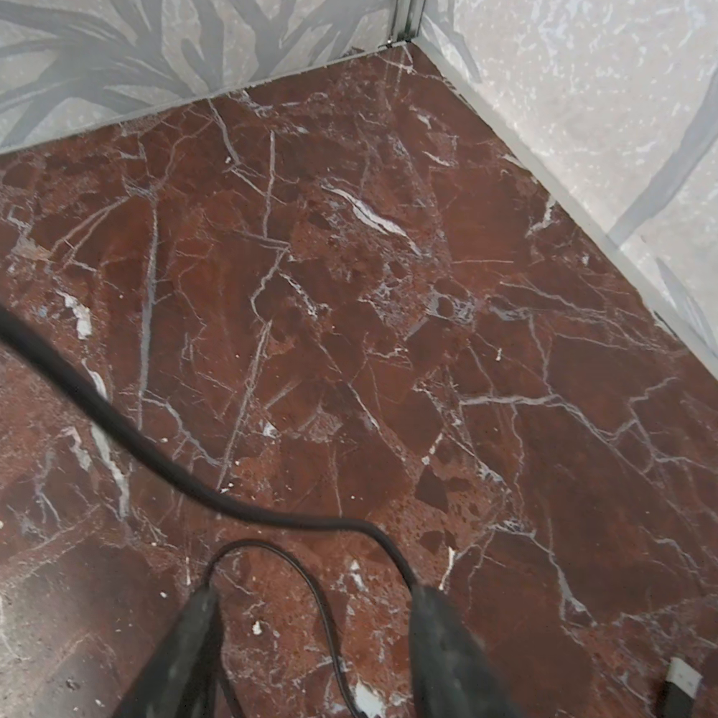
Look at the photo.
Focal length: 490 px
The axial distance from the jaws to the USB plug at [682, 687] is 11.2cm.
For the fingers to line up with the USB plug at [682, 687], the hand should shift 23.5cm to the right.
In the camera picture, the vertical way to aim at the USB plug at [682, 687] is down.
